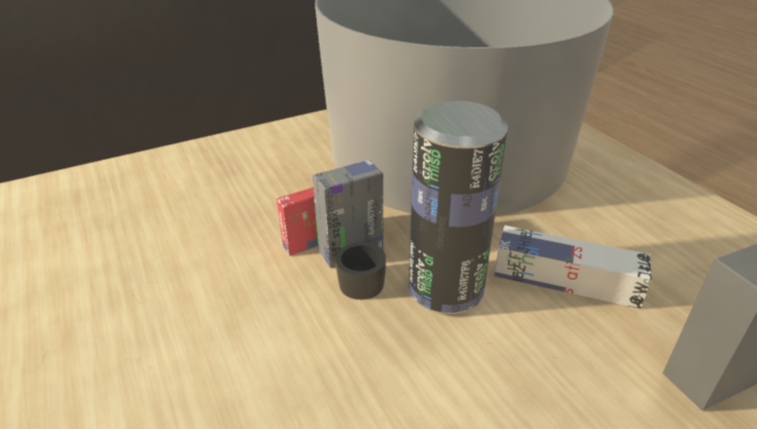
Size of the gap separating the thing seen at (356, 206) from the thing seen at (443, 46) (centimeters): 3.8
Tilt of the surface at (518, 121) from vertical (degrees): 3
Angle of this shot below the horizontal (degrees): 36
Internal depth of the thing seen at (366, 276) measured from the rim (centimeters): 1.8
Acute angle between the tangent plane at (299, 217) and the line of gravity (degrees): 0
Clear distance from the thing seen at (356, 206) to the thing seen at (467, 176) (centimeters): 3.6
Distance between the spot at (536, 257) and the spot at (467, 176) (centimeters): 10.9
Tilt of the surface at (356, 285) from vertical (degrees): 3
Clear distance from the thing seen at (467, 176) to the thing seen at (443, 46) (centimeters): 5.3
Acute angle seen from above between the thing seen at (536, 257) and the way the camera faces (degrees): 70
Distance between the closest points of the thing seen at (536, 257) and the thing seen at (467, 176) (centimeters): 1.2
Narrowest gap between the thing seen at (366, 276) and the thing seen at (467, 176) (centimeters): 1.6
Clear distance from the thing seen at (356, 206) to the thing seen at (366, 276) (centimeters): 0.8
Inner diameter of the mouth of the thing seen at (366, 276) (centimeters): 2.7
